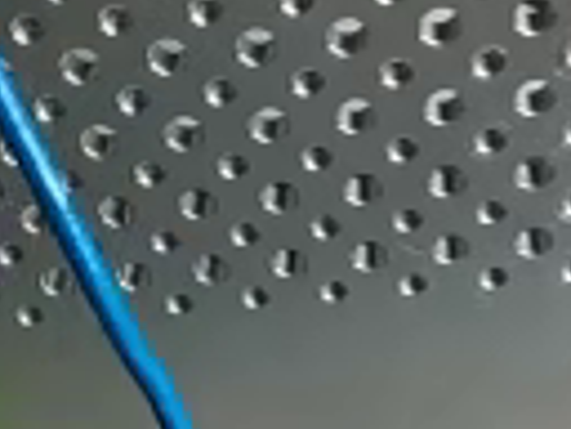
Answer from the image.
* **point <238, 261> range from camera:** 34 cm
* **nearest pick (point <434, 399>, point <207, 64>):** Point <207, 64>
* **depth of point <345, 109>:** 31 cm
